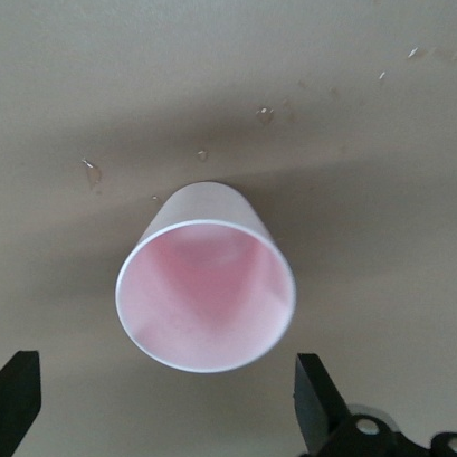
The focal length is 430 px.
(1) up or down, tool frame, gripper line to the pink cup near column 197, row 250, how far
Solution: 0.9 inches up
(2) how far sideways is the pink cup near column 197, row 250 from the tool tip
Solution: 0.4 inches right
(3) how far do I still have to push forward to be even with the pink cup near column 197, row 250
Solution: 4.0 inches
